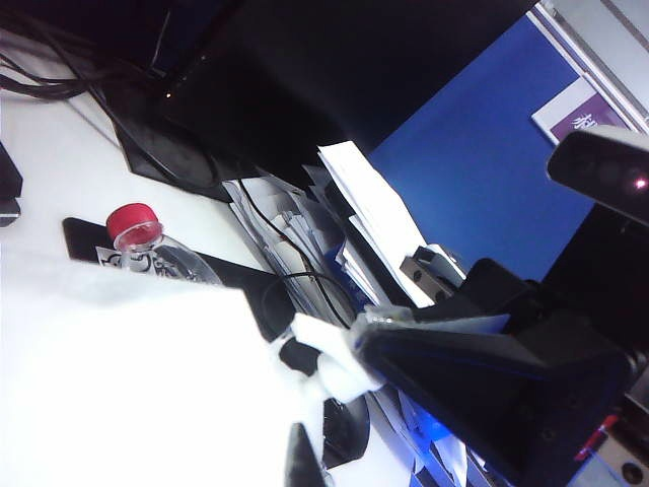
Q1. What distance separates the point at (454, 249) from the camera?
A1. Close to 27.6 inches.

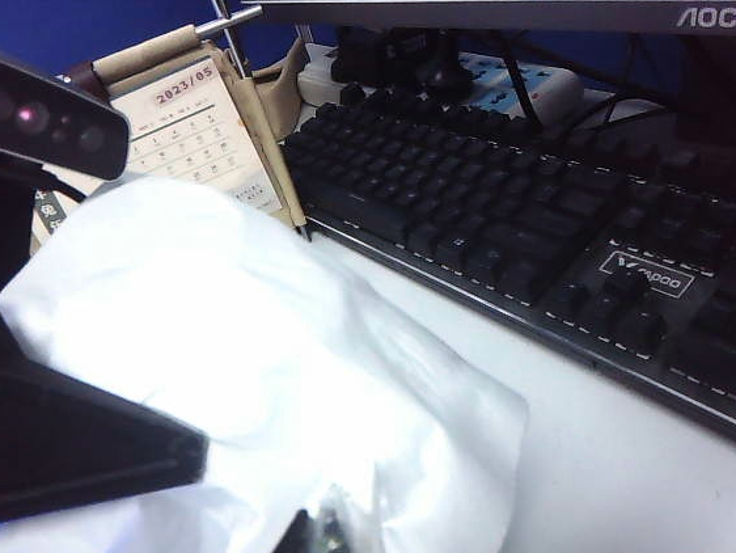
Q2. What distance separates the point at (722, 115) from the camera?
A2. Close to 11.8 inches.

